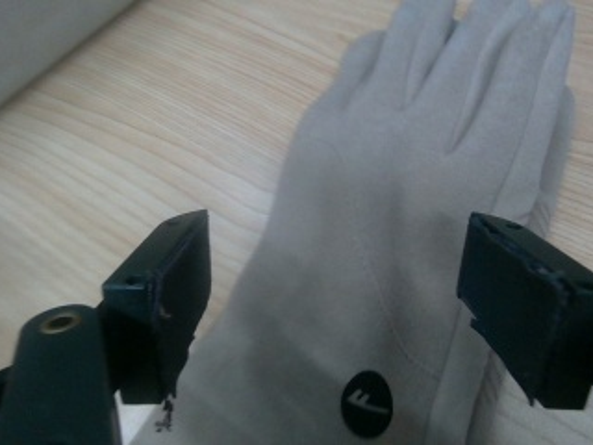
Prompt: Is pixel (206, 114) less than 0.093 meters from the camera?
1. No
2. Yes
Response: 1

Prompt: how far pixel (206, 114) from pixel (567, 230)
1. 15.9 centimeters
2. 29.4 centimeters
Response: 1

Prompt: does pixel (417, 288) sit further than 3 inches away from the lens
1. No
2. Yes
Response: 2

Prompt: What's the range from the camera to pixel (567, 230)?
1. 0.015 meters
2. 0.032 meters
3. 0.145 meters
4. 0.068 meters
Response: 3

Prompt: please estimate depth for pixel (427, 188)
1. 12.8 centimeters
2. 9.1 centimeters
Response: 1

